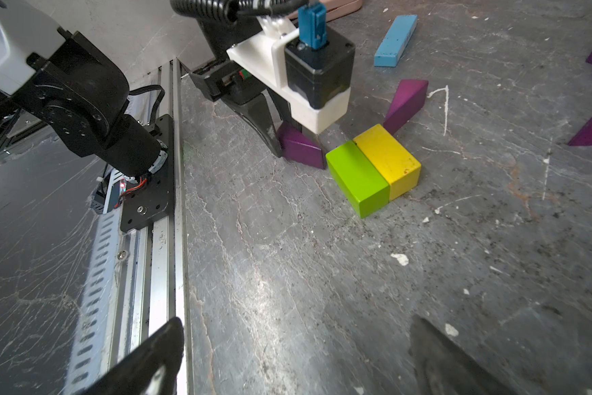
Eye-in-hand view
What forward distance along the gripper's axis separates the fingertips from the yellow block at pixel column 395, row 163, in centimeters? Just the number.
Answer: 12.1
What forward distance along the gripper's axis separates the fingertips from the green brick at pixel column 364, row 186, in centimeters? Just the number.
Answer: 11.2
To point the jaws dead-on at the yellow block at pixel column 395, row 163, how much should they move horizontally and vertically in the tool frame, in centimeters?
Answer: right by 7.7, up by 2.6
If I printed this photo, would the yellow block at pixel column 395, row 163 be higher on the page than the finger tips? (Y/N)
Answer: Y
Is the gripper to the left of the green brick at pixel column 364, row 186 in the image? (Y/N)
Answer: Y
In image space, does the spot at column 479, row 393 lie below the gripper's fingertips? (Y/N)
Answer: Y
